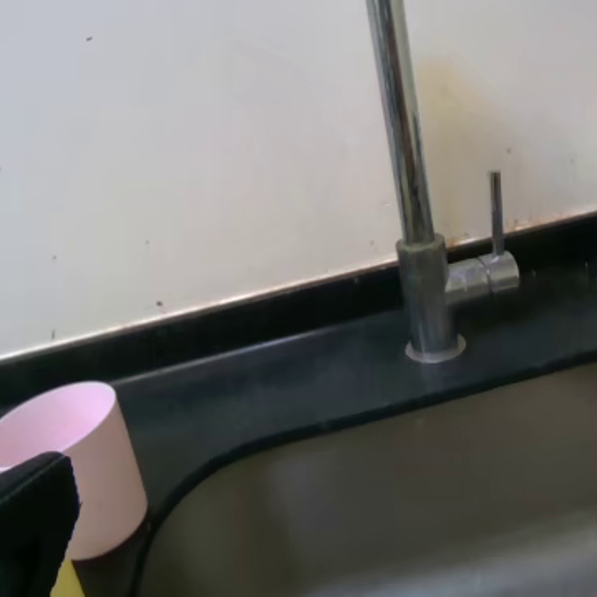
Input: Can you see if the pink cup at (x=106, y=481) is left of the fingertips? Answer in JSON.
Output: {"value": true}
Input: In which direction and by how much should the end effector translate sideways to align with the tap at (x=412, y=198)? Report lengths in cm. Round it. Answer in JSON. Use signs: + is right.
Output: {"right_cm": 5}
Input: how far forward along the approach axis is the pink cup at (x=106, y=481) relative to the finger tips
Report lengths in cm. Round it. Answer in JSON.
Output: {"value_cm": 15}
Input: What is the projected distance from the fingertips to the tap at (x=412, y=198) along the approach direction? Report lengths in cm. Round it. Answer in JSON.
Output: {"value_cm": 32}
